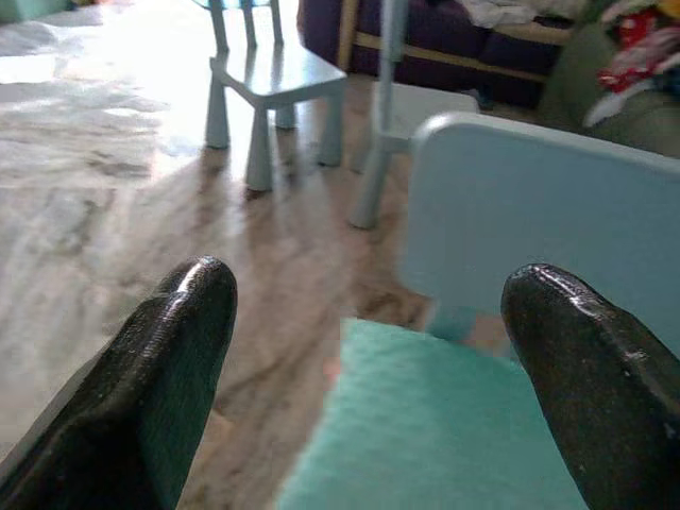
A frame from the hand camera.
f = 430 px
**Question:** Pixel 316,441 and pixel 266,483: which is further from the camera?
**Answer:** pixel 266,483

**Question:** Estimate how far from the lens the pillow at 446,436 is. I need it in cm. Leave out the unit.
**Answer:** 36

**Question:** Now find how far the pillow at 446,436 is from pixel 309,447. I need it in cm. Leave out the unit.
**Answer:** 12

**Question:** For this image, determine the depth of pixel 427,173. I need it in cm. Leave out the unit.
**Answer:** 38

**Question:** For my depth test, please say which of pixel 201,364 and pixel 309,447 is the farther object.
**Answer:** pixel 309,447

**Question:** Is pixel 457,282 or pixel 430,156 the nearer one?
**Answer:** pixel 430,156

